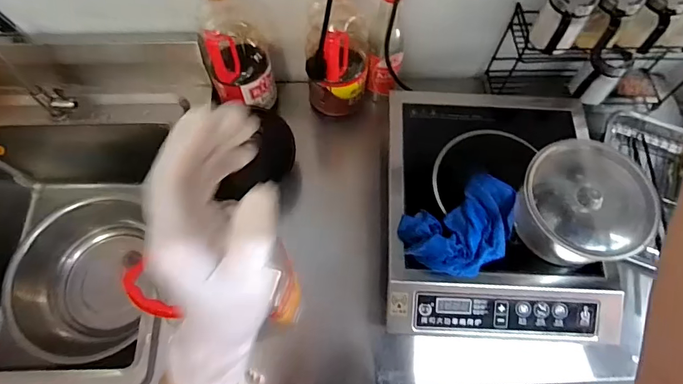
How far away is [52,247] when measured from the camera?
0.963 m

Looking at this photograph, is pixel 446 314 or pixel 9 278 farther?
pixel 9 278

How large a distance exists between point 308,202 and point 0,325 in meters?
0.733

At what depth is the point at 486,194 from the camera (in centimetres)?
65.8

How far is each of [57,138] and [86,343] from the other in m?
0.514

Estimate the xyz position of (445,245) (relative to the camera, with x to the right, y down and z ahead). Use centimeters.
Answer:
(15.0, 7.7, 60.7)

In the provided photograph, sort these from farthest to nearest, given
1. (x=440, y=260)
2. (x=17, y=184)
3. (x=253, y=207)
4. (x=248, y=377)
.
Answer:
(x=17, y=184)
(x=248, y=377)
(x=440, y=260)
(x=253, y=207)

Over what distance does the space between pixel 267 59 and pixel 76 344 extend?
817 mm

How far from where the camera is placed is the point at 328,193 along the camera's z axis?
3.087ft

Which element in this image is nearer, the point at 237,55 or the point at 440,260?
the point at 440,260

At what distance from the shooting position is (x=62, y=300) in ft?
3.227

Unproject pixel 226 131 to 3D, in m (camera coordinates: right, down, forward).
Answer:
(-0.066, -0.035, 0.242)

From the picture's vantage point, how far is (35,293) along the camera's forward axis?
0.940 metres

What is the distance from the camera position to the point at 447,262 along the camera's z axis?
60.5 centimetres

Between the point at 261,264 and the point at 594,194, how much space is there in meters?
0.536

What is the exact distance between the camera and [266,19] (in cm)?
79.8

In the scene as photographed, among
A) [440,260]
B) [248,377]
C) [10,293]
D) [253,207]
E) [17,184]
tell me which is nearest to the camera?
[253,207]

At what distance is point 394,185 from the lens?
0.700 meters

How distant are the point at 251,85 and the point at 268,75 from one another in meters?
0.039

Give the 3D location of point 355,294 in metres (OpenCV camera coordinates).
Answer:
(0.033, 0.246, 1.009)

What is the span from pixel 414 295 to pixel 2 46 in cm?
87.2

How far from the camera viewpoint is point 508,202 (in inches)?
25.61

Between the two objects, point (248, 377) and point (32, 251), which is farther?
point (32, 251)
